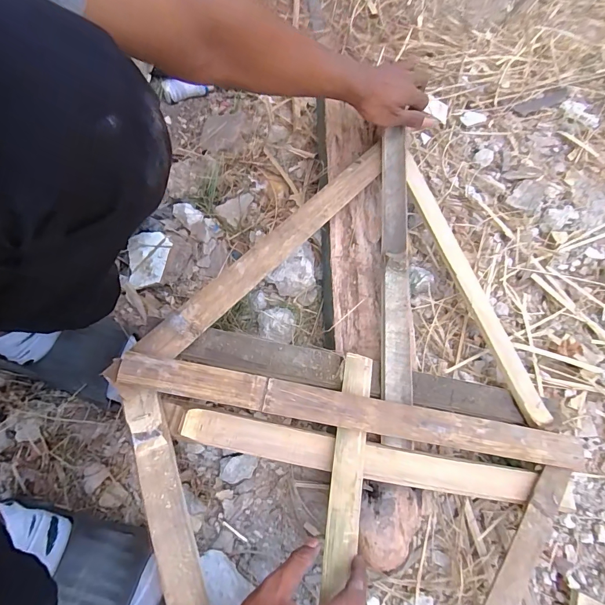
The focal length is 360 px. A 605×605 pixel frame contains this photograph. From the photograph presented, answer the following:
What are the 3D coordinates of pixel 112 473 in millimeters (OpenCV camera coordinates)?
(-226, 204, 429)

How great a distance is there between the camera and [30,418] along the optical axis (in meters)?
0.437

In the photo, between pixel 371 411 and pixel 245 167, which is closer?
pixel 371 411

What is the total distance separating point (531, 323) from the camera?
524 millimetres

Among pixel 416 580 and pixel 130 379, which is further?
pixel 416 580

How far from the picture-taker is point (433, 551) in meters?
0.419

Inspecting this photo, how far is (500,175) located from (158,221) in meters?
0.572

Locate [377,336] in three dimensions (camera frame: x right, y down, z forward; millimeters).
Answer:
(95, 43, 455)

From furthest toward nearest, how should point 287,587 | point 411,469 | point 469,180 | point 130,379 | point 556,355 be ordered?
point 469,180 > point 556,355 > point 411,469 > point 130,379 > point 287,587

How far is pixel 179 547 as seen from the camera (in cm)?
32.5

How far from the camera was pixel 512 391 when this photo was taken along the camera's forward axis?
449mm

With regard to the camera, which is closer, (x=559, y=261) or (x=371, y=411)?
(x=371, y=411)

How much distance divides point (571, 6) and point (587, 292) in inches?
30.70

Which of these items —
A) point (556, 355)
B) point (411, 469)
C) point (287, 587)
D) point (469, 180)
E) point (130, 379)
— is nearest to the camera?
point (287, 587)

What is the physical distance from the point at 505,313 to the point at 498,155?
0.301 metres

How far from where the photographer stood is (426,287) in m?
0.533

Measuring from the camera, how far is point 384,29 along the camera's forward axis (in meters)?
0.769

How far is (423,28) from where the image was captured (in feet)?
2.492

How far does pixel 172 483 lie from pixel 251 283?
217 millimetres

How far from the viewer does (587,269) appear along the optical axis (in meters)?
0.564

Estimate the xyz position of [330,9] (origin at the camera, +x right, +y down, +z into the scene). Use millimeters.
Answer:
(63, -653, 803)

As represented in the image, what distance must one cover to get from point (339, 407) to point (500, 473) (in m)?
0.204

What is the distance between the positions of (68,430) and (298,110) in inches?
23.93
